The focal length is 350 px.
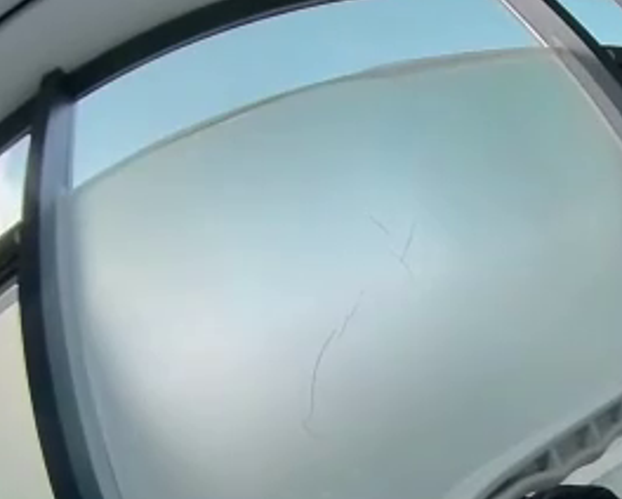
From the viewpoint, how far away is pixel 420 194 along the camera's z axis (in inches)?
33.84

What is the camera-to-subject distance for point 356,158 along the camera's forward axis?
0.934m

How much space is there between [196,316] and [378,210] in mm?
472

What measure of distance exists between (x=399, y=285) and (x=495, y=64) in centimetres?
82.9

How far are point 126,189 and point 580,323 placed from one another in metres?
1.214

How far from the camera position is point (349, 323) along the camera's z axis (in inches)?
29.13

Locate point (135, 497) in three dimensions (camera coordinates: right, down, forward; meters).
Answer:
(-0.426, 0.500, 0.662)

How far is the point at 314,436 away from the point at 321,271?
0.354 metres

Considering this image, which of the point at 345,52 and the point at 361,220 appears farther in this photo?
the point at 345,52

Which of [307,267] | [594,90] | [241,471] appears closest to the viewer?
[241,471]

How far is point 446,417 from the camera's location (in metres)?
0.612

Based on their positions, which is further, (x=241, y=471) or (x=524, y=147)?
(x=524, y=147)

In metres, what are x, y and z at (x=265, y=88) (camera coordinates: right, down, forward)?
(-0.144, -0.474, 1.116)

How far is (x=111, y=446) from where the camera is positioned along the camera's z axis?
0.725 metres

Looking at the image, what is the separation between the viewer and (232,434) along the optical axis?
2.231ft

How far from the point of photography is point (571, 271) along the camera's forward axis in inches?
28.04

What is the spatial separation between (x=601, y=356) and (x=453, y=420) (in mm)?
394

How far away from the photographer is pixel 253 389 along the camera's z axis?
714mm

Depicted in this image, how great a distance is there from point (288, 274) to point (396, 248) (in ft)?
0.805

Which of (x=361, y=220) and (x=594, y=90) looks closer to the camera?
(x=361, y=220)

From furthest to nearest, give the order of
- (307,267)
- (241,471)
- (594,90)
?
(594,90)
(307,267)
(241,471)

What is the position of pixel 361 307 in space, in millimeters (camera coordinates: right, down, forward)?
(104, 119, 752)

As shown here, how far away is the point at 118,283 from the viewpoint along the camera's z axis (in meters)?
0.901
